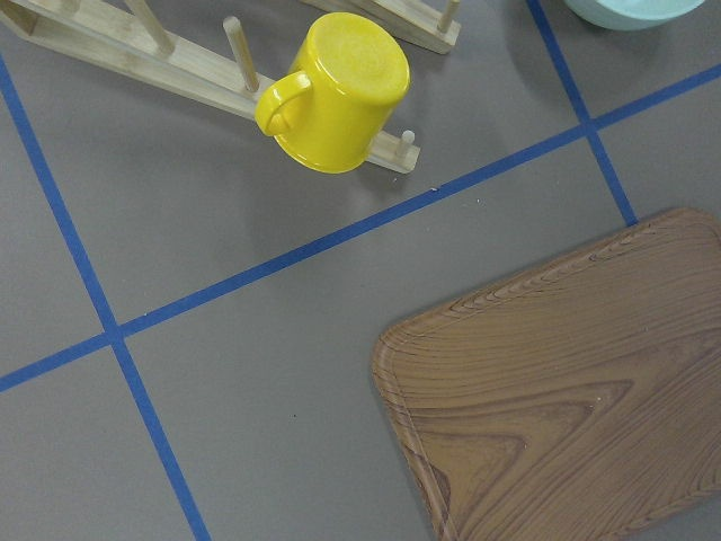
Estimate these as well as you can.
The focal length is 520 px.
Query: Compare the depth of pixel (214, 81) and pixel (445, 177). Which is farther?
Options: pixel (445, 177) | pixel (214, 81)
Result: pixel (445, 177)
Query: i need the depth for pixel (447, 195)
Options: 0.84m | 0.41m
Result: 0.41m
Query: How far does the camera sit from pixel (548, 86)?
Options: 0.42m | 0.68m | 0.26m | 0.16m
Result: 0.42m
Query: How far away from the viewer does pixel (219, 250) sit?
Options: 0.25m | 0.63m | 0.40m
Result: 0.40m
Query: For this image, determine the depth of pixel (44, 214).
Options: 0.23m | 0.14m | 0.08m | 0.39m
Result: 0.39m
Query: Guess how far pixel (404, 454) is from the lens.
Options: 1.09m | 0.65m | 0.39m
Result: 0.39m
